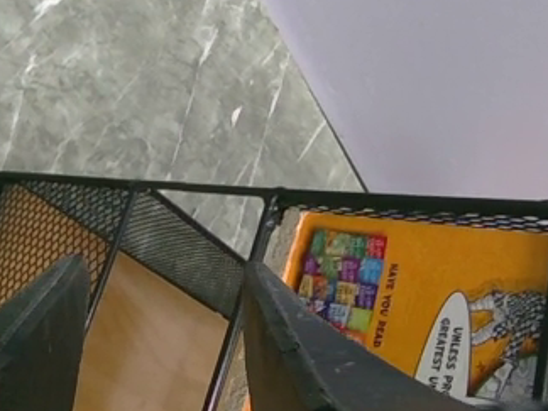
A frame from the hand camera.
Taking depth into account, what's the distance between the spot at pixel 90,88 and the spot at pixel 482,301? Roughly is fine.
248 mm.
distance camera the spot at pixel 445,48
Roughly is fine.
522 mm.
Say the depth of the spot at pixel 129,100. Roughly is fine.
388 mm.
